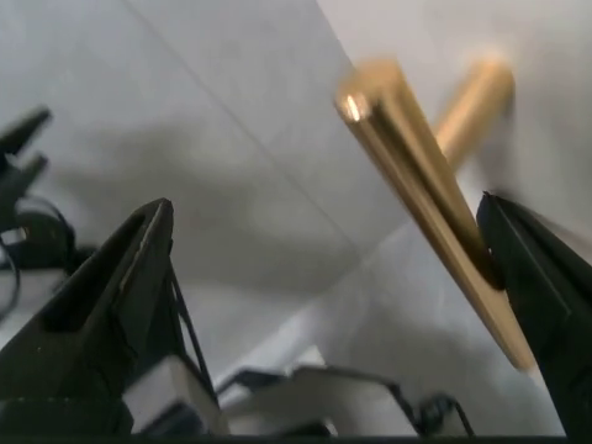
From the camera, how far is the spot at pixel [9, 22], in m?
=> 0.421
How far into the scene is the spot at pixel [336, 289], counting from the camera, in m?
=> 0.950
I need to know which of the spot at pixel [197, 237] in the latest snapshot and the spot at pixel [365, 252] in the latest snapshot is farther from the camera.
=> spot at pixel [365, 252] in the latest snapshot
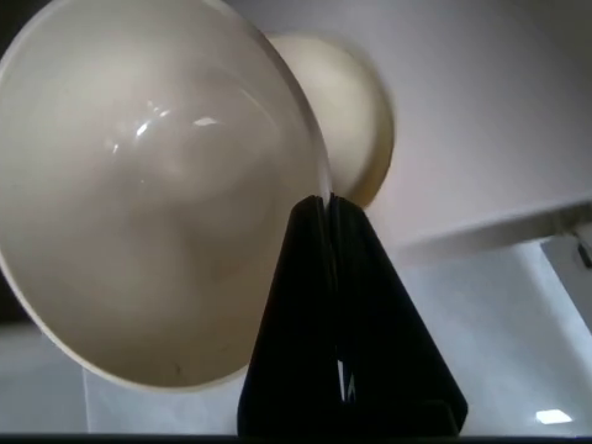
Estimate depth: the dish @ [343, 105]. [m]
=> 0.248
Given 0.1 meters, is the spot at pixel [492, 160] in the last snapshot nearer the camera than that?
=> no
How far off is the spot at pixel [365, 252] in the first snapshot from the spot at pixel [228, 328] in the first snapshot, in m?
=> 0.355
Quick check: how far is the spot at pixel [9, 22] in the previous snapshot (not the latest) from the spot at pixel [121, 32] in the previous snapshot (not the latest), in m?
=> 0.109
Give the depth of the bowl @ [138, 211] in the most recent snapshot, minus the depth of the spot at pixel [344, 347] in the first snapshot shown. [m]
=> -0.674
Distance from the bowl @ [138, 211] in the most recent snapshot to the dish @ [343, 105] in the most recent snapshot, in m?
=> 0.136
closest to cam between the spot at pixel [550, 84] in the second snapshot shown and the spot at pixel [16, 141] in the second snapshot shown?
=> spot at pixel [16, 141] in the second snapshot shown
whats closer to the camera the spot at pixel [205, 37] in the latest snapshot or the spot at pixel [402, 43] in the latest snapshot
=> spot at pixel [205, 37] in the latest snapshot
